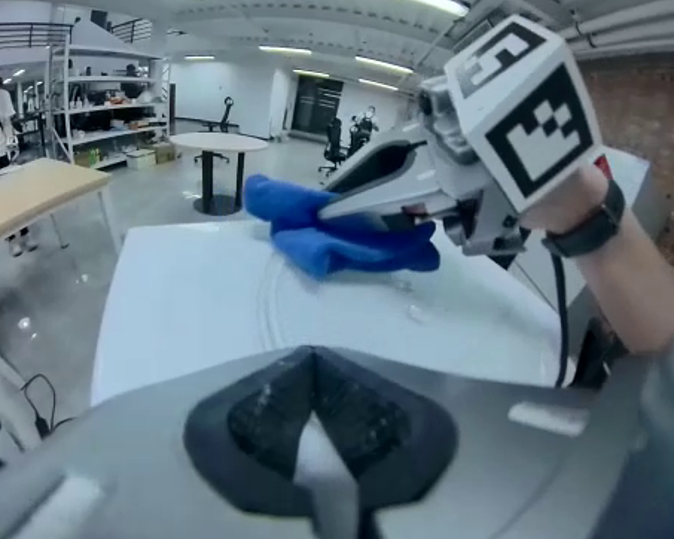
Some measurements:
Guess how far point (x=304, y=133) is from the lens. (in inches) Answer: 216.3
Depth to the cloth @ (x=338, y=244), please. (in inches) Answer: 6.5
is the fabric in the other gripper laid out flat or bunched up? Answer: Bunched up
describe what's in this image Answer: A hand-held gripper with black-and-white marker tags holds a blue cloth over a white tabletop, with tables, shelving and chairs in a large room behind and another gripper's jaws in the foreground.
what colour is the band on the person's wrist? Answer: Black
